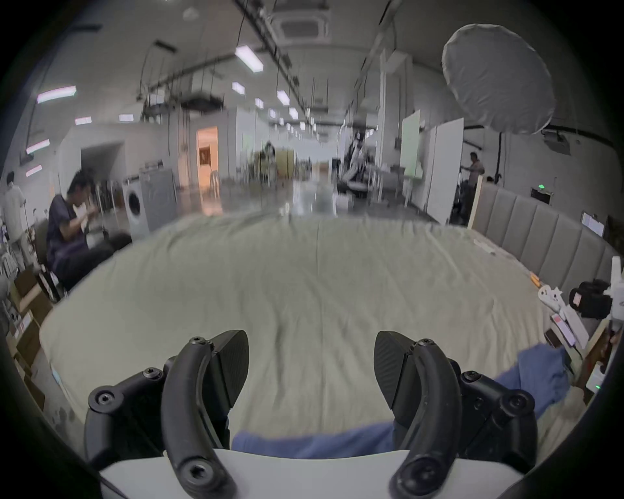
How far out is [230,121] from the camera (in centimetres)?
538.6

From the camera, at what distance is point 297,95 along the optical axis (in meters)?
5.66

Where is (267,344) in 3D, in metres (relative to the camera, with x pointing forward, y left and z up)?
(0.297, 0.080, -0.168)

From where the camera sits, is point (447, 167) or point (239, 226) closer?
point (239, 226)

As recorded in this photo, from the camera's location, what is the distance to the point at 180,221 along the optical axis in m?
0.88

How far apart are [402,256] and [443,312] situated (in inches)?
11.35

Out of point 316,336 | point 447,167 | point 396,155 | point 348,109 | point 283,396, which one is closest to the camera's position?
point 283,396

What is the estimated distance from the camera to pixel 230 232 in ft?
2.43

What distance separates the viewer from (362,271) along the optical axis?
52.7cm

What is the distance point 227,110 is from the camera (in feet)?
17.05

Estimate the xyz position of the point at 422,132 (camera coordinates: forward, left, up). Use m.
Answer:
(3.076, -2.448, 2.624)

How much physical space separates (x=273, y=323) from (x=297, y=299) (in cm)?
8.5

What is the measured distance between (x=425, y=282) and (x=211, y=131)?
810.4 cm

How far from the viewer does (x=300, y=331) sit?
32.9 cm

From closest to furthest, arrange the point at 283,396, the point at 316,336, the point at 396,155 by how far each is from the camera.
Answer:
the point at 283,396 → the point at 316,336 → the point at 396,155

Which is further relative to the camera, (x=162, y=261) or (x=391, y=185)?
(x=391, y=185)

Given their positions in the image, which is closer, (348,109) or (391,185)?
(391,185)

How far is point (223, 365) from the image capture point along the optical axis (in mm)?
73

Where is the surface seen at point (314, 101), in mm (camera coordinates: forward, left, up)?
(5768, -68, 5891)

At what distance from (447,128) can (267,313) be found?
3.76 meters

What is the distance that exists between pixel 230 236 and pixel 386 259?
0.60m

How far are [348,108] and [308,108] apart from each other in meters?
1.59

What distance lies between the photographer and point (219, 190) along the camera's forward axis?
5074mm
